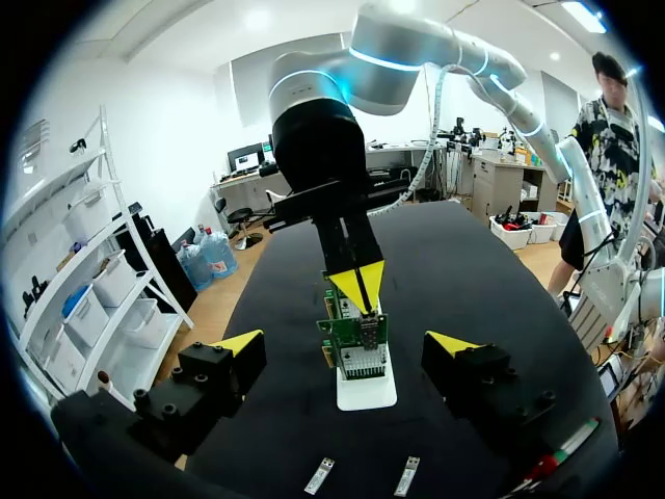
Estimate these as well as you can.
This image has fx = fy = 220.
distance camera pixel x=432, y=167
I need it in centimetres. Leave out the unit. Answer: 247.8
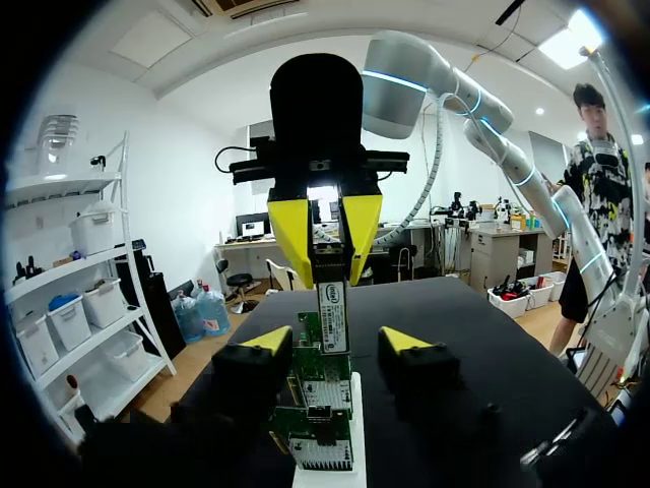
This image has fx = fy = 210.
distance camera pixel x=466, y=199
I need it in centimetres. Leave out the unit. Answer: 272.7
